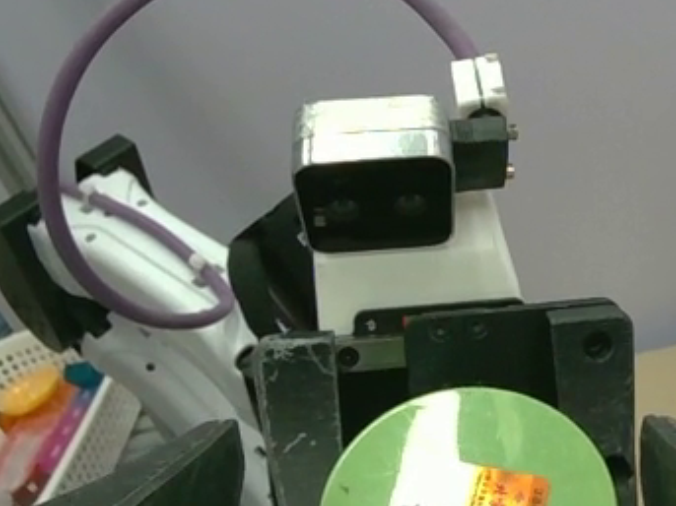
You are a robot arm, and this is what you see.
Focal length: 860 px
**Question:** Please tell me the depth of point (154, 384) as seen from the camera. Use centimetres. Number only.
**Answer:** 55.1

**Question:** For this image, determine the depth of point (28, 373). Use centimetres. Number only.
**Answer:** 106.4

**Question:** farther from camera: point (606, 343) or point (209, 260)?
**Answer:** point (209, 260)

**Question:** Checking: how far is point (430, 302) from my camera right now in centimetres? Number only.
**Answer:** 25.0

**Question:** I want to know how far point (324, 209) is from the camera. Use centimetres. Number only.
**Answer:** 23.1

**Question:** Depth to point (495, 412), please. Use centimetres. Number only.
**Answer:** 15.0

